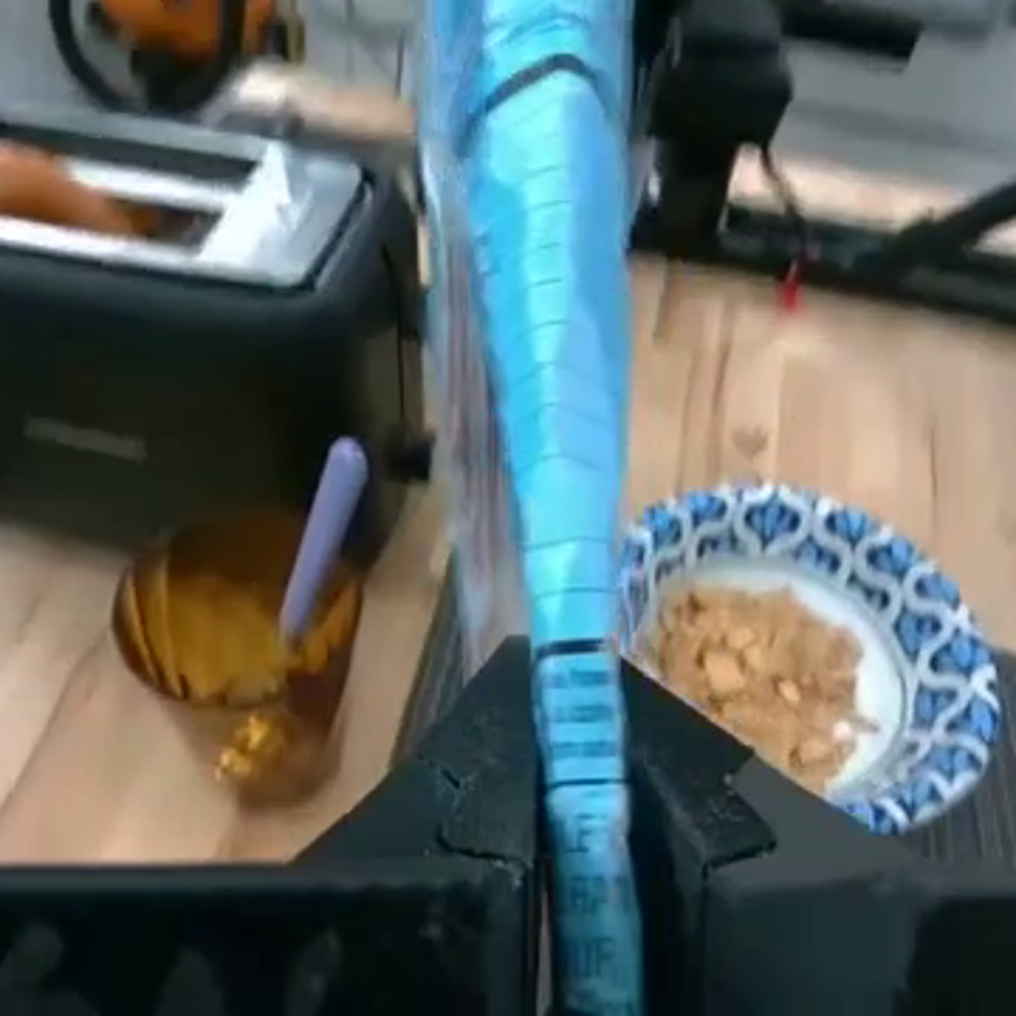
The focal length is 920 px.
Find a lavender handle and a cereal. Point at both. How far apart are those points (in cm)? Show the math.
Lavender handle: at (345, 464), depth ≈ 32.9 cm
Cereal: at (760, 664), depth ≈ 44.3 cm
Difference in the image plane ≈ 20.6 cm
Depth difference = 44.3 - 32.9 = 11.4 cm
Total distance = √(difference in the image plane² + depth difference²) = √(20.6² + 11.4²) = 23.5 cm
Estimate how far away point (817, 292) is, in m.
0.675
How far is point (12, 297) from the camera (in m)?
0.356
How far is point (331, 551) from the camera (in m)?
0.343
